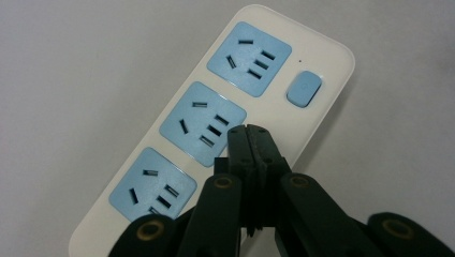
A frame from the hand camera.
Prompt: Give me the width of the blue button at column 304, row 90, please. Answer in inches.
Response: I'd say 0.5 inches.

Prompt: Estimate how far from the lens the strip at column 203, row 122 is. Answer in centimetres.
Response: Maybe 11.8 centimetres.

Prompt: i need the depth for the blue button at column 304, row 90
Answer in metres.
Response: Depth: 0.114 metres.

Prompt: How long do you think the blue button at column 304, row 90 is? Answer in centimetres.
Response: Estimated 1.9 centimetres.

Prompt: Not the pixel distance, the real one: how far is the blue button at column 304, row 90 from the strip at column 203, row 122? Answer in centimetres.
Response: Close to 5.2 centimetres.

